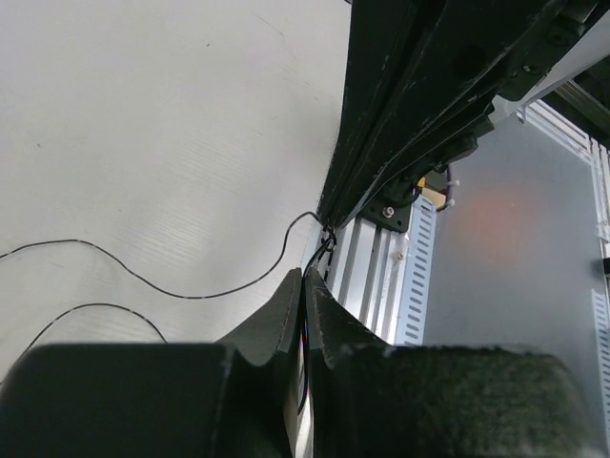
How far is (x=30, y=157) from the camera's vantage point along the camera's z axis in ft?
1.02

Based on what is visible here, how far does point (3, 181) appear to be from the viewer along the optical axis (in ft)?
0.97

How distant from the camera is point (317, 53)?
1.642ft

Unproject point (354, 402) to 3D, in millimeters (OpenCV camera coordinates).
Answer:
(4, 14, 31)

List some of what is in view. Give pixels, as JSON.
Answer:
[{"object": "cables", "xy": [193, 298]}]

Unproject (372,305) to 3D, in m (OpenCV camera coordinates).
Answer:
(0.072, 0.078, 0.414)

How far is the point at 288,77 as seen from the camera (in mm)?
464

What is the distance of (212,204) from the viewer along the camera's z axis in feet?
1.21

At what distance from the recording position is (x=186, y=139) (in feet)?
1.24

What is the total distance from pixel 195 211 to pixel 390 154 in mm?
268

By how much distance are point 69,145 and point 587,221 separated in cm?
80.1

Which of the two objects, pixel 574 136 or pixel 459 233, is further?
pixel 574 136

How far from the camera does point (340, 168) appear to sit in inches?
5.52

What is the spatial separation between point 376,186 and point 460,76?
0.171ft

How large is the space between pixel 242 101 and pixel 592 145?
0.76 metres

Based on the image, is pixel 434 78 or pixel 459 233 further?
pixel 459 233

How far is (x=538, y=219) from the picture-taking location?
60.6cm

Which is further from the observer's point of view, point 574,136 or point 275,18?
point 574,136
